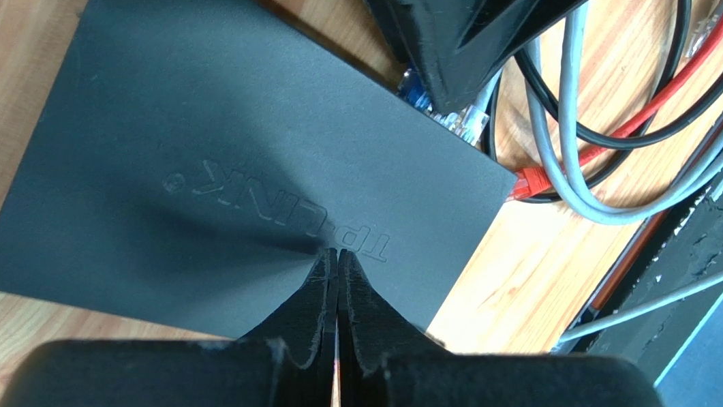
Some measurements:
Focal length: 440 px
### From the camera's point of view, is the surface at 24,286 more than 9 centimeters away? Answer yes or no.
yes

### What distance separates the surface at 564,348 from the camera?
Roughly 31.1 centimeters.

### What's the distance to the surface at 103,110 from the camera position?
Around 11.5 centimeters.

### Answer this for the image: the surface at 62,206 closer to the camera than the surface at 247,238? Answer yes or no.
yes

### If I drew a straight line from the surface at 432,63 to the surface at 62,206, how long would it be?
About 11.0 centimeters.

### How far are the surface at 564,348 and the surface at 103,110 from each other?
Estimated: 31.4 centimeters.

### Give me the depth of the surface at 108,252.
It's roughly 12.7 centimeters from the lens.

